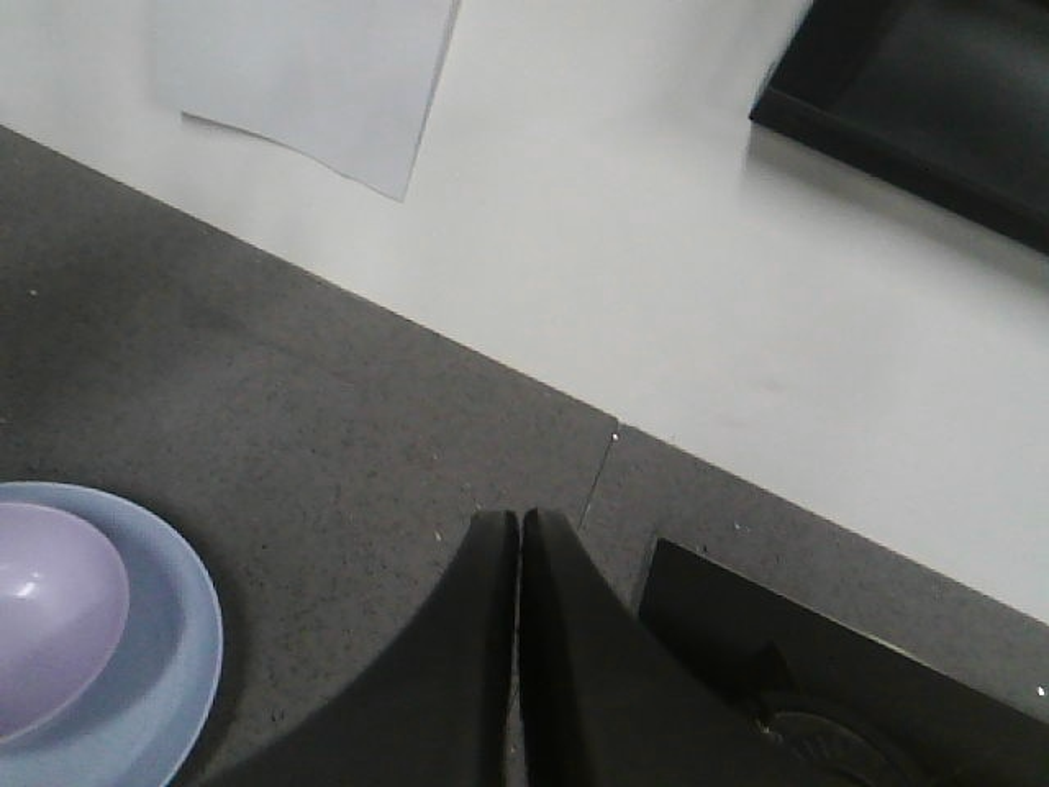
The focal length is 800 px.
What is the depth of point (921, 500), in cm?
65.2
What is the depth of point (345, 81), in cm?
58.1
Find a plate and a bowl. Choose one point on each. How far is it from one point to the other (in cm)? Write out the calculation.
Plate: at (128, 733), depth: about 42.4 cm
Bowl: at (63, 577), depth: about 46.3 cm
Offset in the image plane: about 9.2 cm
Depth offset = 46.3 - 42.4 = 3.9 cm
Total distance = sqrt(offset in the image plane^2 + depth offset^2) = sqrt(9.2^2 + 3.9^2) = 10.0 cm
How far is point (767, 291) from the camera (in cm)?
58.3
